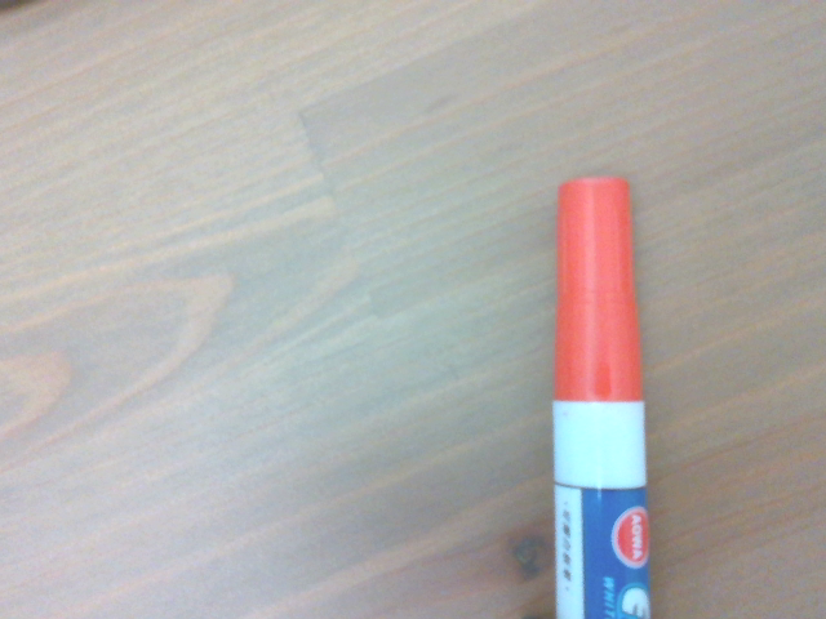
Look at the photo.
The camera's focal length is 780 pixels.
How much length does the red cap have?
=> 4.0 cm.
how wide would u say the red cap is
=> 1.3 cm.
